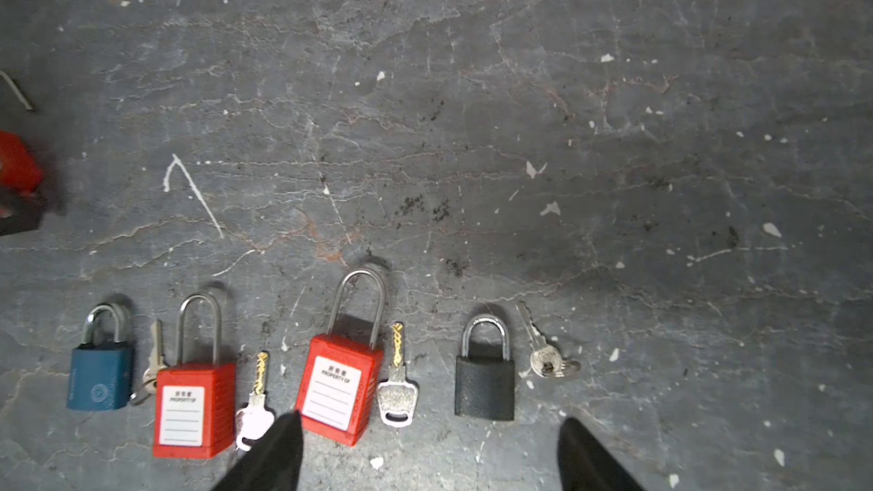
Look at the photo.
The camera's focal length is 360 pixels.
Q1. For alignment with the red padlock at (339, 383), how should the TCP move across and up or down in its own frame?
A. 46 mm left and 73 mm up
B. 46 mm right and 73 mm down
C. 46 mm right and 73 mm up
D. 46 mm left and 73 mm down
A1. D

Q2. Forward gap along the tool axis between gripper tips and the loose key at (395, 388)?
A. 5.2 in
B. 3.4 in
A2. B

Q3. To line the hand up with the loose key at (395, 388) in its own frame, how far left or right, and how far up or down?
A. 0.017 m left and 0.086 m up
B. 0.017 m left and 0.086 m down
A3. B

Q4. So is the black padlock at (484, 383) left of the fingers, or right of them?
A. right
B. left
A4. A

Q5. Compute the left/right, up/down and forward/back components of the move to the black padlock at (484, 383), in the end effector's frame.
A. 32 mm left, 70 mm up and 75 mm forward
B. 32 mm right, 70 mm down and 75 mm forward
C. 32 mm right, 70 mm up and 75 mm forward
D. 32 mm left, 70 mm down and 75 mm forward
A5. B

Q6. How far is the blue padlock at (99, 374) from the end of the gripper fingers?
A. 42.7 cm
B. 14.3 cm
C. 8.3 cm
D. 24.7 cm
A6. D

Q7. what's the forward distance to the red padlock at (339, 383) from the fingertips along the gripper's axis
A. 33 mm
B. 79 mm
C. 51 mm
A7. B

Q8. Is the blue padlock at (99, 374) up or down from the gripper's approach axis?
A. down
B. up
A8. A

